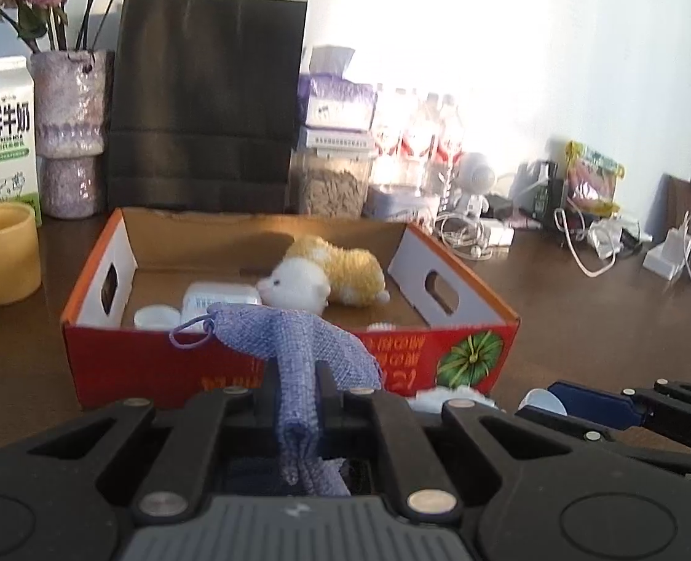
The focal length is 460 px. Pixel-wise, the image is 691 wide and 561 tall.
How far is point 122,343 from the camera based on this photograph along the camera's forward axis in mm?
253

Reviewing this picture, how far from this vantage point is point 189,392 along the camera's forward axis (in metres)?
0.285

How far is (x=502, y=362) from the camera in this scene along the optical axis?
1.172ft

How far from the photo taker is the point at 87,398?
26.7 centimetres

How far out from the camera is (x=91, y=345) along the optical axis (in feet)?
0.816

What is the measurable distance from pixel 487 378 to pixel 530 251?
0.451 meters

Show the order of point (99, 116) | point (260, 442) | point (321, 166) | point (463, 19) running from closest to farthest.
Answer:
point (260, 442) < point (99, 116) < point (321, 166) < point (463, 19)

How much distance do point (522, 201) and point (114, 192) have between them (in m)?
0.772

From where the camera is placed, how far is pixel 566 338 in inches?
19.19

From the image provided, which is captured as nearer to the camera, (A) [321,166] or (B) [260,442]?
(B) [260,442]

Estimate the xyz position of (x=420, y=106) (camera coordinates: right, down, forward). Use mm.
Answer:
(133, -296, 744)

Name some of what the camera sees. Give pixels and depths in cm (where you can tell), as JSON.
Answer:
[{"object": "pouch", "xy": [302, 345]}, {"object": "pale blue wall", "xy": [456, 1], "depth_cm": 69.6}]

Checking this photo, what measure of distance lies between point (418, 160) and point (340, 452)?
71.6 centimetres

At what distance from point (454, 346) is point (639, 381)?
264mm

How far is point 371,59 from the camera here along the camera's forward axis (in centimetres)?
70.5

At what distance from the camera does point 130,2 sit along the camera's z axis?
1.554ft

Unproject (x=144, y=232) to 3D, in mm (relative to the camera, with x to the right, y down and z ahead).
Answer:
(-210, -49, 448)

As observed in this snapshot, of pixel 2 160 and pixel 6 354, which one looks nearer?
pixel 6 354
